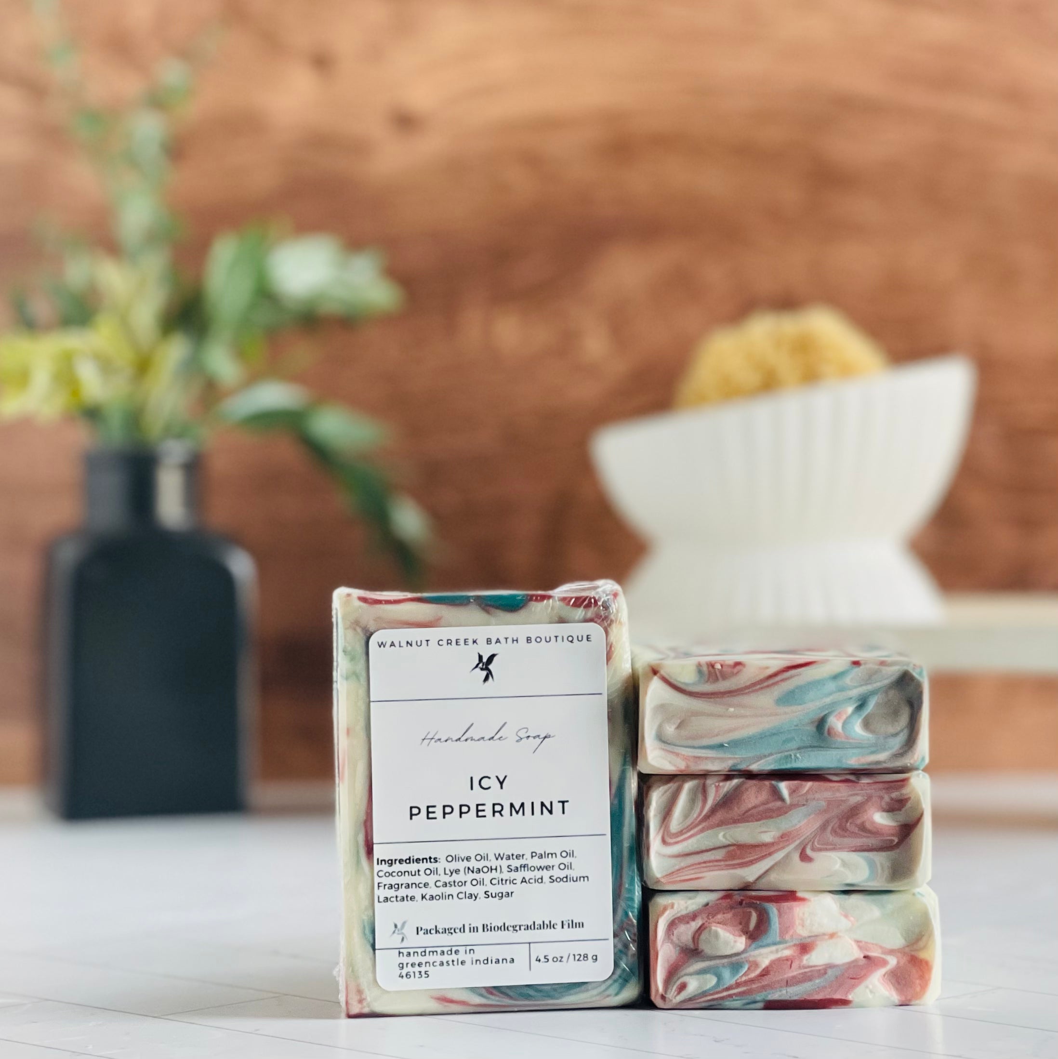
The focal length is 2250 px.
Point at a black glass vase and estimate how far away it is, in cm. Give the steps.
Location: (146, 646)
Endpoints: (146, 449), (146, 811)
Span in pixels = 811 - 449 = 362 px
Actual span ≈ 14.0 cm
Depth = focal length × actual span / span in pixels = 2250 × 14.0 / 362 = 87.0 cm
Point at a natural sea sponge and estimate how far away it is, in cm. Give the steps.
Location: (776, 356)
Endpoints: (683, 375), (876, 343)
Span in pixels = √((876 - 683)² + (375 - 343)²) = 196 px
Actual span ≈ 7.5 cm
Depth = focal length × actual span / span in pixels = 2250 × 7.5 / 196 = 86.1 cm
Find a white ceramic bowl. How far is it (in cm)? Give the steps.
Location: (794, 495)
Endpoints: (629, 523), (959, 456)
Span in pixels = √((959 - 629)² + (523 - 456)²) = 337 px
Actual span ≈ 12.8 cm
Depth = focal length × actual span / span in pixels = 2250 × 12.8 / 337 = 85.5 cm
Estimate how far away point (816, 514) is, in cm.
85.5
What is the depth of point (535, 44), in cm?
99.9
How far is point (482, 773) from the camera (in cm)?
56.6
